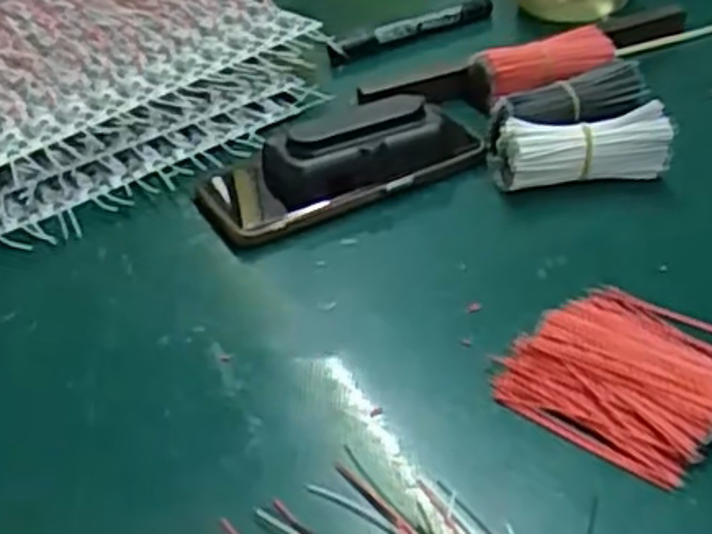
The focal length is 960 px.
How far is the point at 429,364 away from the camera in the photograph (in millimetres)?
434

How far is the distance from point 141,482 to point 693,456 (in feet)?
0.72

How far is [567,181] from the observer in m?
0.53

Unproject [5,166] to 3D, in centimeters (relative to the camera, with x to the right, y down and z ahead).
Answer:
(-20.4, -5.9, 55.6)

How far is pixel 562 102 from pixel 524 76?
0.06 m

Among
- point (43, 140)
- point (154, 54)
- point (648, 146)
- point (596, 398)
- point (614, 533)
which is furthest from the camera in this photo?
point (154, 54)

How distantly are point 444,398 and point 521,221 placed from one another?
14.2 centimetres

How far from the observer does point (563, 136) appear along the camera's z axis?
0.52 m

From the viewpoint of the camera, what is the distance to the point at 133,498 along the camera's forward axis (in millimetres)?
388

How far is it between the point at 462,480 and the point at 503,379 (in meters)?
0.05

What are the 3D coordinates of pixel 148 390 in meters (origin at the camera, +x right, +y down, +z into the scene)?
(-0.096, 0.057, 0.440)

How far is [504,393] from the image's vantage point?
1.352 ft

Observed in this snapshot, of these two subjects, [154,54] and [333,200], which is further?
[154,54]

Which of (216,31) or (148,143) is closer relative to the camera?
(148,143)

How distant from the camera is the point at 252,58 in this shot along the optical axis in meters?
0.64

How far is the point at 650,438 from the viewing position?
0.38 meters

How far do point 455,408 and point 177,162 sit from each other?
272mm

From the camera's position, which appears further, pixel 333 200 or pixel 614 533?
pixel 333 200

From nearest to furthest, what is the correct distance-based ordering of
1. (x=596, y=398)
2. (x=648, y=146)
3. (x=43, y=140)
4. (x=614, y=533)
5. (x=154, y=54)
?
(x=614, y=533)
(x=596, y=398)
(x=648, y=146)
(x=43, y=140)
(x=154, y=54)

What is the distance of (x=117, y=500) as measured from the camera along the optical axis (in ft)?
1.27

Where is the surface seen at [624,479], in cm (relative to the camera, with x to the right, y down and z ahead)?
(10.3, 8.1, 37.1)

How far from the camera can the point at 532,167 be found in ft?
1.73

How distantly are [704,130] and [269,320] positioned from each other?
0.28 metres
